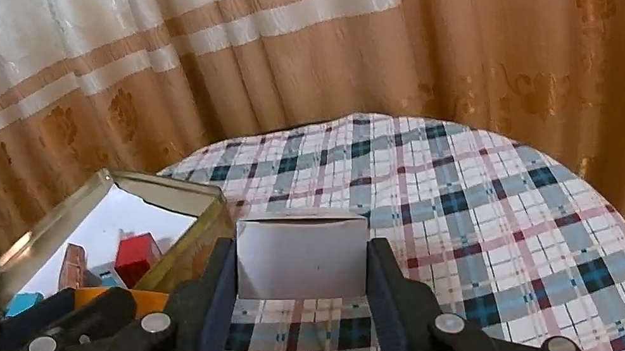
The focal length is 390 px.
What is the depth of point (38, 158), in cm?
70.1
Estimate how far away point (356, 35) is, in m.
0.454
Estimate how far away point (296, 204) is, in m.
0.365
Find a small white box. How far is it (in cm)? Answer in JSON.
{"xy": [301, 257], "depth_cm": 11.1}
